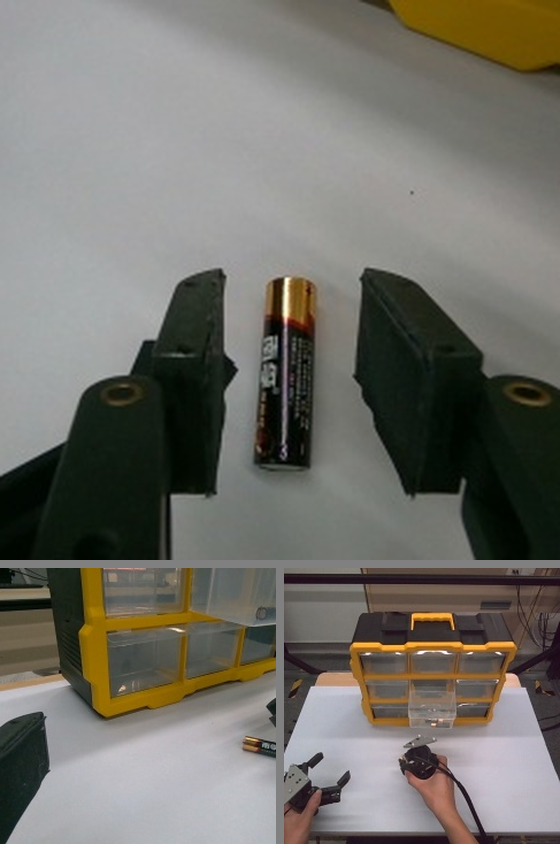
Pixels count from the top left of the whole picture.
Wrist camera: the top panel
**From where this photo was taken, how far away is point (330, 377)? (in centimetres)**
13.8 centimetres

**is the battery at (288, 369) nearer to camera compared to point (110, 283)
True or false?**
True

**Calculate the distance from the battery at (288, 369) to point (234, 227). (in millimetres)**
53 millimetres

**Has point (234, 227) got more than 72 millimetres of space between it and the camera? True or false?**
True

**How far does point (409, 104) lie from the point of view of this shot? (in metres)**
0.182 metres

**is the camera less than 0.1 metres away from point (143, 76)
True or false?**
False

